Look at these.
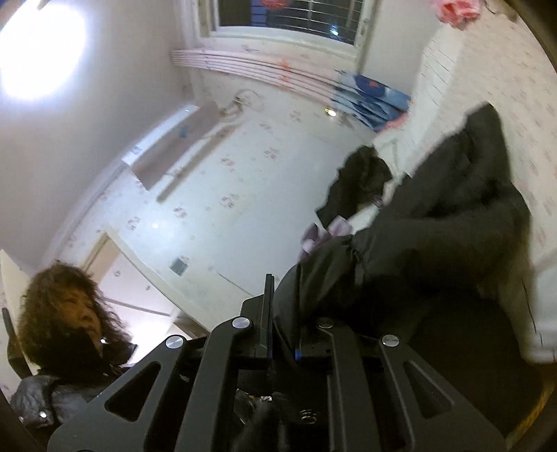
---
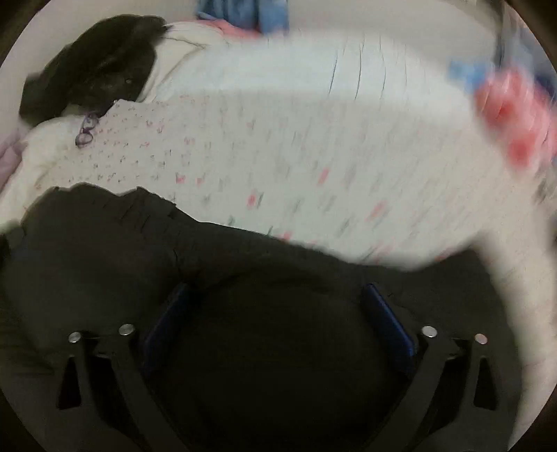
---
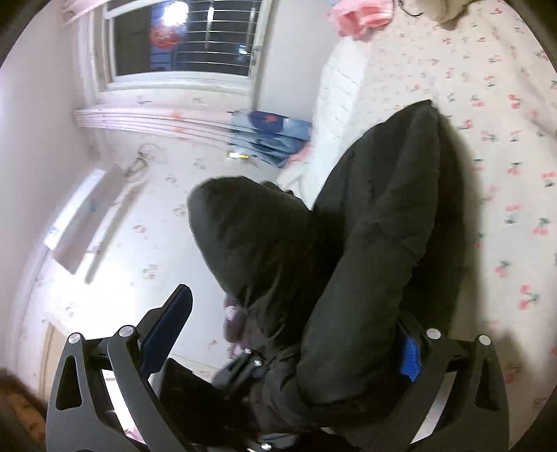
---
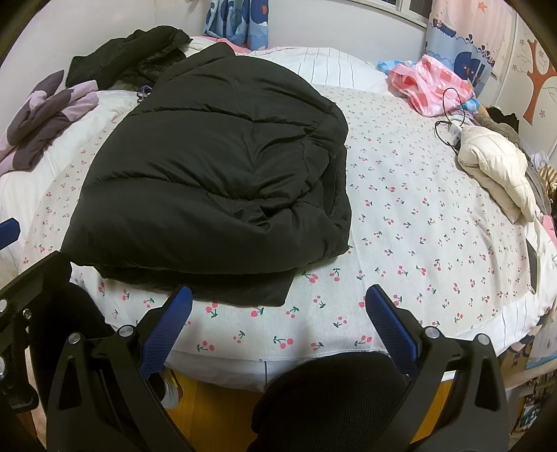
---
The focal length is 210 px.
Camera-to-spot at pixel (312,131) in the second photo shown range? It's roughly 0.27 m from the lens.
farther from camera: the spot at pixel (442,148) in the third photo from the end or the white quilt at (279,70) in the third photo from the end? Looks like the white quilt at (279,70) in the third photo from the end.
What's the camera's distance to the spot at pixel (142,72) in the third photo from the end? Maybe 0.36 m.
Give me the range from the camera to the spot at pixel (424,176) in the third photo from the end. 0.21 m.
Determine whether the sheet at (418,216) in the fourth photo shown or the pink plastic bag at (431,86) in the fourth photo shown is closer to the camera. Should be the sheet.
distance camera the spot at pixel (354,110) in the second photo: The camera is 0.30 m from the spot at pixel (354,110) in the second photo.
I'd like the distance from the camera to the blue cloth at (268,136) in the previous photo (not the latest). 1.17 m.
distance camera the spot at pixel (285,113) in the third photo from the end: Approximately 0.31 m.
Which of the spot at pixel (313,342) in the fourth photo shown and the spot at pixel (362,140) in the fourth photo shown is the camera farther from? I think the spot at pixel (362,140) in the fourth photo shown.
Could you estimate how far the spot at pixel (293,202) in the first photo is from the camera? Maybe 1.46 m.
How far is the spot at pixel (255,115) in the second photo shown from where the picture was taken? Somewhere near 0.31 m.
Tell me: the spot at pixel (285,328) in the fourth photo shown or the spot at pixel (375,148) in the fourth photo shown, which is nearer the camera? Going with the spot at pixel (285,328) in the fourth photo shown.
